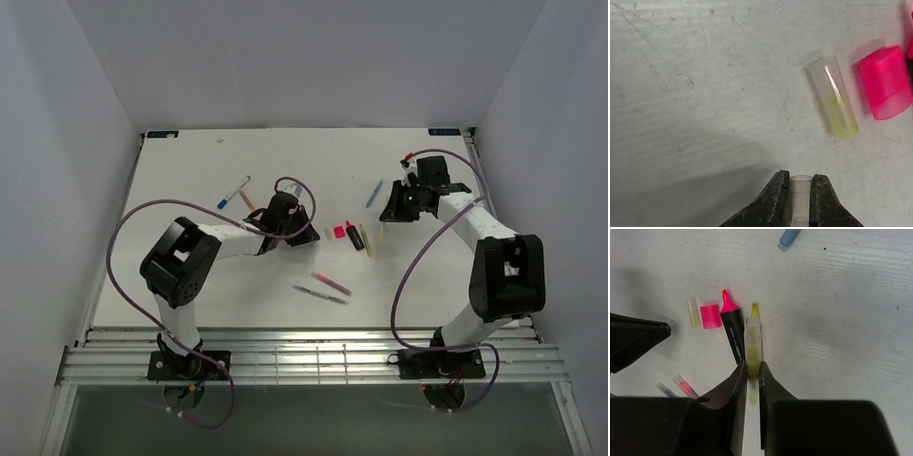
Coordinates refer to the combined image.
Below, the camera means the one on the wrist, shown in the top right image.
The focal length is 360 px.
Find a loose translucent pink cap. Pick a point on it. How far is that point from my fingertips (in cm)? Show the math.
Where the fingertips would meet: at (803, 183), depth ~ 14.9 cm
Loose translucent pink cap: at (884, 82), depth ~ 17.6 cm
Ahead = object depth - fingertip depth = 17.6 - 14.9 = 2.7 cm
Right of the fingertips ~ 3.9 cm
Down from the fingertips ~ -4.7 cm
Distance = sqrt(ahead**2 + right**2 + down**2) = sqrt(2.7**2 + 3.9**2 + (-4.7)**2) = 6.7 cm
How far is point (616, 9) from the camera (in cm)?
11.6
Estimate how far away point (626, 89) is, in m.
0.122
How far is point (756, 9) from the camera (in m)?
0.143
